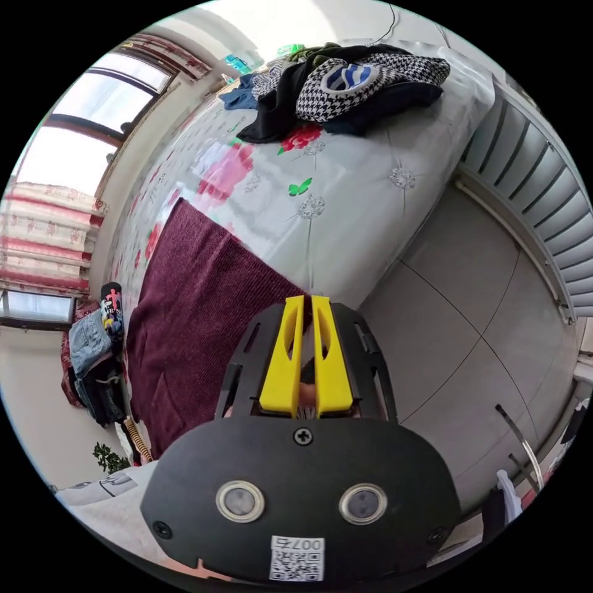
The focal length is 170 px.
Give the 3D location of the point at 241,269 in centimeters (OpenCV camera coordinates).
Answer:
(-9.6, -5.9, 28.7)

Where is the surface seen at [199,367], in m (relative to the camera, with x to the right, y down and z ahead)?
(-0.209, 0.137, 0.320)

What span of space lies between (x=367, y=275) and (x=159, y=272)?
599 millimetres

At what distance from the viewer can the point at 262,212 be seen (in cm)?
28.1

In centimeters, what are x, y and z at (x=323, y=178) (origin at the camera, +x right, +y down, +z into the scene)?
(4.0, -19.7, 23.3)

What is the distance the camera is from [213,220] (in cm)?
34.5

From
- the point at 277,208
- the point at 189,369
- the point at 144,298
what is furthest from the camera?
the point at 144,298

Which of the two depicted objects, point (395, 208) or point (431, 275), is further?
point (431, 275)

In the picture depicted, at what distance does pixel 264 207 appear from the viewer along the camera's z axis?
281 mm

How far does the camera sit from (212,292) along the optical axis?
0.319 meters

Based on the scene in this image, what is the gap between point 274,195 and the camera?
0.274 metres

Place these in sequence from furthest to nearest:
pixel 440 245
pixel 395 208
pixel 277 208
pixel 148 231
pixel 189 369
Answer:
pixel 440 245, pixel 148 231, pixel 189 369, pixel 277 208, pixel 395 208

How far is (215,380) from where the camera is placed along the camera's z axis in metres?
0.297

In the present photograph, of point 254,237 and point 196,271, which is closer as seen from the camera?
point 254,237

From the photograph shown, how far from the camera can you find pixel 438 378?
765 mm

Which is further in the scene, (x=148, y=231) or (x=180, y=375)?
(x=148, y=231)

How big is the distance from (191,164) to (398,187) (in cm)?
75.7

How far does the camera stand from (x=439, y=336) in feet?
2.649

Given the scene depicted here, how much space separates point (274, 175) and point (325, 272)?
224 mm

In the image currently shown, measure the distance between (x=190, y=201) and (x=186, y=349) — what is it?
0.433 m

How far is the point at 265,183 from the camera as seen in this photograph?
0.943ft

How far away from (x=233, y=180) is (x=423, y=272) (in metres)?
1.081

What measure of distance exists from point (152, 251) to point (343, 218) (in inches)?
28.16
